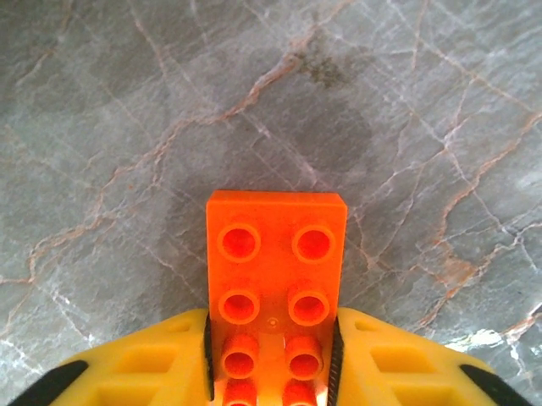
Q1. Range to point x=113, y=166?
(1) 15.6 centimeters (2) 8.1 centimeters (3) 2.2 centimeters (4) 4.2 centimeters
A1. 2

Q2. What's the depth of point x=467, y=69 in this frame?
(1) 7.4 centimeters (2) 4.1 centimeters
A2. 1

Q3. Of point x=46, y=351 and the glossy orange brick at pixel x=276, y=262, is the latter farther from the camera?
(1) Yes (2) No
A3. 2

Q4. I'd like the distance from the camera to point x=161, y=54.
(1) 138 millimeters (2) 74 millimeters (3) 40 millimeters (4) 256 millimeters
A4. 2

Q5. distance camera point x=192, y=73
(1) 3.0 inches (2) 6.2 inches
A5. 1

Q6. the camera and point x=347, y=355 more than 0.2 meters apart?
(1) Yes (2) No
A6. 2

